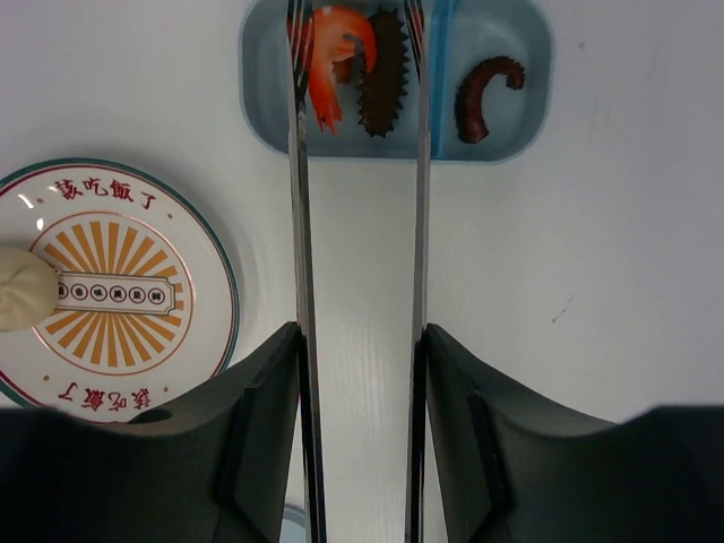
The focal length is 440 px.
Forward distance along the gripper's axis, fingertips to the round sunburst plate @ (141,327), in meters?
0.102
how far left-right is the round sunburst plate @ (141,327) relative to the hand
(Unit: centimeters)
left 16.6
